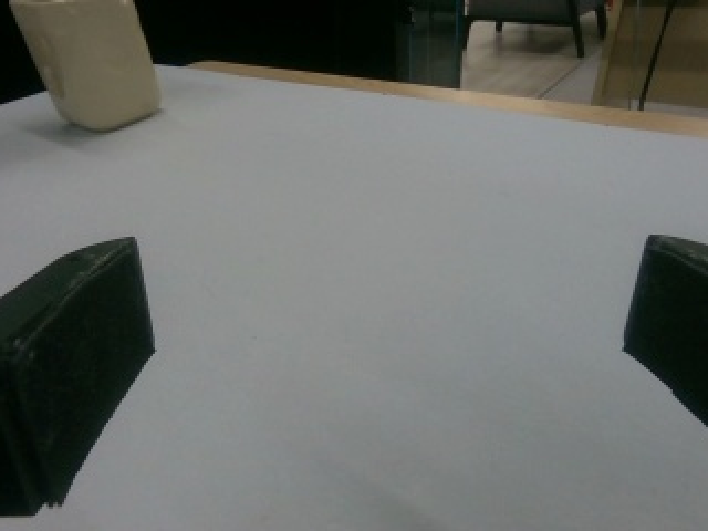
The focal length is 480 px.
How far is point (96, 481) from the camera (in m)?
0.163
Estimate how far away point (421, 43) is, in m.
1.739
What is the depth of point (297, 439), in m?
0.169
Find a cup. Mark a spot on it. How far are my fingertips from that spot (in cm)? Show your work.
Where the fingertips would meet: at (391, 293), depth: about 11.2 cm
Cup: at (85, 38), depth: about 39.5 cm
Ahead = object depth - fingertip depth = 39.5 - 11.2 = 28.3 cm
Right of the fingertips: about -23.1 cm
Down from the fingertips: about -19.4 cm
Distance = sqrt(ahead^2 + right^2 + down^2) = sqrt(28.3^2 + (-23.1)^2 + (-19.4)^2) = 41.4 cm
